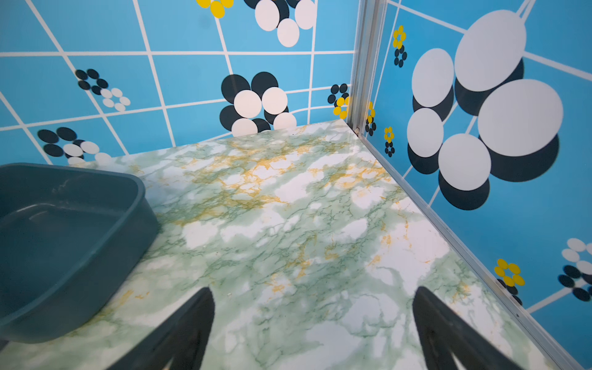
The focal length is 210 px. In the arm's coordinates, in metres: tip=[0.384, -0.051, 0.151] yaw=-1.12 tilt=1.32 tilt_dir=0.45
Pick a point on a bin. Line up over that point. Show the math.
Bin: pixel (128, 230)
Going straight down, the gripper lands at: (307, 365)
Gap right in the image: about -0.193 m
Gap up in the image: about 0.093 m
Image right, in the arm's axes = (cos(yaw), sin(yaw)) = (cos(-1.12), sin(-1.12)) = (0.436, -0.900)
Image up, in the arm's axes = (-sin(yaw), cos(yaw)) = (0.900, 0.436)
Move = gap right * image right + gap up * image up = -0.193 * (0.436, -0.900) + 0.093 * (0.900, 0.436) = (0.000, 0.214) m
Goal = tip + move = (0.384, -0.051) + (0.000, 0.214) = (0.384, 0.163) m
Distance to move = sqrt(0.000^2 + 0.214^2) = 0.214 m
Lined up before the move (within 0.02 m)? 0.214 >= 0.02, so no
